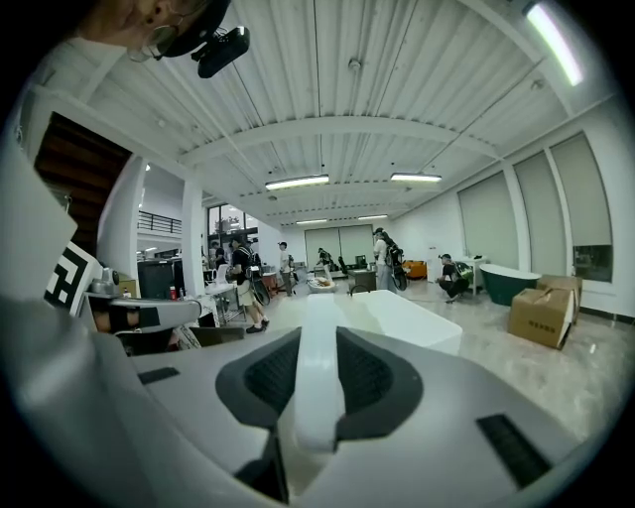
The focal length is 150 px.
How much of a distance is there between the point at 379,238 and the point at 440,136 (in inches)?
76.90

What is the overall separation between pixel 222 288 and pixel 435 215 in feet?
19.413

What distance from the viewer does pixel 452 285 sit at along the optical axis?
7.796 feet

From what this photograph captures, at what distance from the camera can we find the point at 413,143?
1913 mm

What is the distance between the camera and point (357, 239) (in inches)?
241.96

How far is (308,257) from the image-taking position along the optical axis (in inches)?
247.48

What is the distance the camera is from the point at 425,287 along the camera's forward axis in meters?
3.757

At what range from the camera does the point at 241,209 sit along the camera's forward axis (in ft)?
12.270

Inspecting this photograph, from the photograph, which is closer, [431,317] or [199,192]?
[431,317]

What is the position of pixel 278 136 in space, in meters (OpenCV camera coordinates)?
(-0.524, -1.480, 1.540)

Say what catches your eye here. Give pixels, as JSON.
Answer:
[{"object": "bathtub", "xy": [508, 288]}]

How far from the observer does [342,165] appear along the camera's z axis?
2633 mm

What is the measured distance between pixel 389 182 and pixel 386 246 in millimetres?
1925

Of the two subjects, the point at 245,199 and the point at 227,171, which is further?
the point at 245,199

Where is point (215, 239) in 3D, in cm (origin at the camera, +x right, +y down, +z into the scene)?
(-515.6, -77.5, 649.0)

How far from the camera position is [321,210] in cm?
528.5

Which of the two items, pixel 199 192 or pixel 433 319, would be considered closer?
pixel 433 319

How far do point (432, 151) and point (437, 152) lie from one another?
127 millimetres
